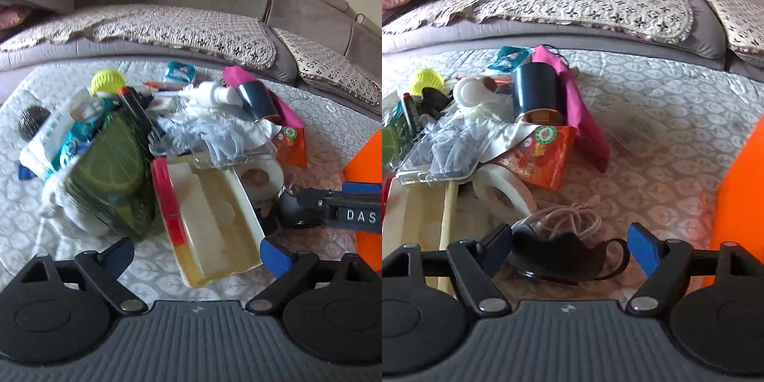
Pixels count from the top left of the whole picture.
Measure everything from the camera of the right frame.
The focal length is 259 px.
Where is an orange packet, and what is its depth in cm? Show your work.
Location: (545, 159)
Edges: (524, 182), (541, 125)
Size in pixels = √((541 - 524)² + (182 - 125)²) = 59 px
Physical size ≈ 4.3 cm
Depth = focal length · physical size / size in pixels = 259 · 4.3 / 59 = 18.9 cm
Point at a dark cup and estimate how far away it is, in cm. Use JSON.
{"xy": [537, 93], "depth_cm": 20.5}
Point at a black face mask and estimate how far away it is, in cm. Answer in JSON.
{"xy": [562, 258], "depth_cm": 13.3}
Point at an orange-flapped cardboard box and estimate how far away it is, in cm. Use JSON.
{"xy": [752, 196], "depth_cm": 13.8}
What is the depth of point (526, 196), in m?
0.18
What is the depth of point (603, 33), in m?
0.69
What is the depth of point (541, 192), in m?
0.21
